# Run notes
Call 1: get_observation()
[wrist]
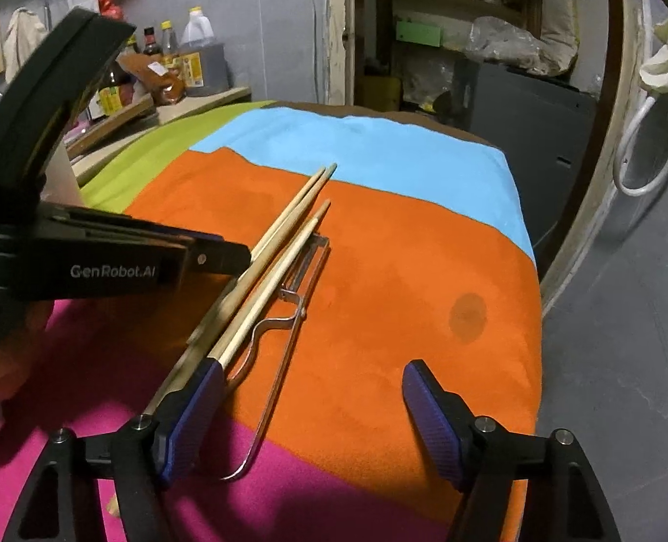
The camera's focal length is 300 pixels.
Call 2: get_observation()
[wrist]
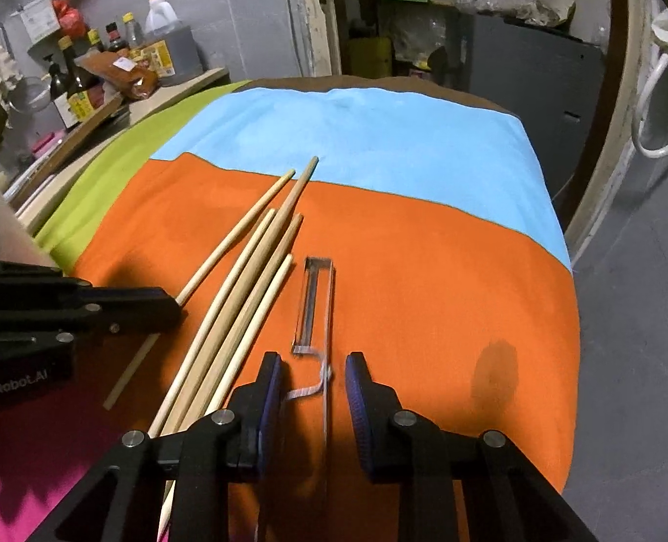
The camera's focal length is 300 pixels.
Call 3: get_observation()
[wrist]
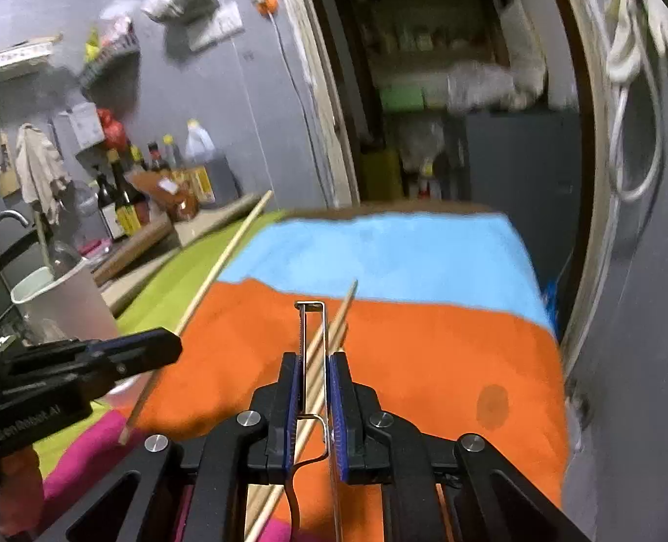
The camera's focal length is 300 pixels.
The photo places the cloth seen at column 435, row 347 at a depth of 20.7 cm.
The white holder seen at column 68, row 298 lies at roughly 15.8 cm from the camera.
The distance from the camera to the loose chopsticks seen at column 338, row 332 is 24.1 cm.
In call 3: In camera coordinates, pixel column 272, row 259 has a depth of 35.4 cm.
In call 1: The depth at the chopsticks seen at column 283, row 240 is 19.1 cm.
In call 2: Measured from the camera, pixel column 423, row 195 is 17.3 cm away.
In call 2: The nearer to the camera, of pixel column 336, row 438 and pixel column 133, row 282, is pixel column 336, row 438.
